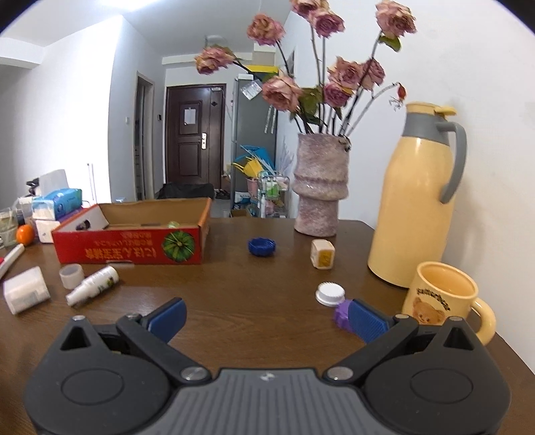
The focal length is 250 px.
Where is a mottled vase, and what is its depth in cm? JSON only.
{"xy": [322, 168], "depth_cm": 52.3}
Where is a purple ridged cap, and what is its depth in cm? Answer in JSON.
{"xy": [340, 318], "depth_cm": 29.8}
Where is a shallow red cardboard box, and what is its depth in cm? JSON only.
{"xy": [134, 233], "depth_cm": 39.4}
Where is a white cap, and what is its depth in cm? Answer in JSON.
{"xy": [329, 295], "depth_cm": 34.1}
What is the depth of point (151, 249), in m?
0.411
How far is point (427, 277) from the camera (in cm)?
30.4
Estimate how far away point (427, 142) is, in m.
0.313
